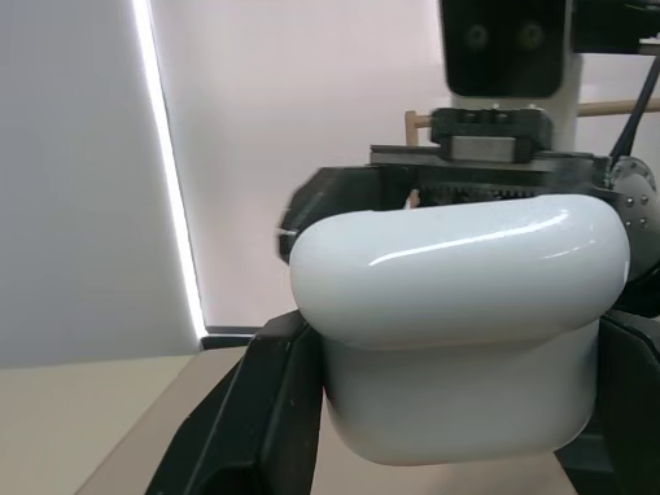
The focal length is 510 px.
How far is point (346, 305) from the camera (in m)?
0.07
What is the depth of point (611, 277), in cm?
7.6
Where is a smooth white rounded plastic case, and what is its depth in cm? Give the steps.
Position in the image: (455, 314)
Edges: (324, 344), (597, 320)
Apparent span = √((597 − 324)² + (344 − 320)²) = 274 px
Actual span ≈ 4.5 cm
Distance from the camera = focal length × actual span / apparent span = 510 × 4.5 / 274 = 8.4 cm
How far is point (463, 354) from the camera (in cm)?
8.8
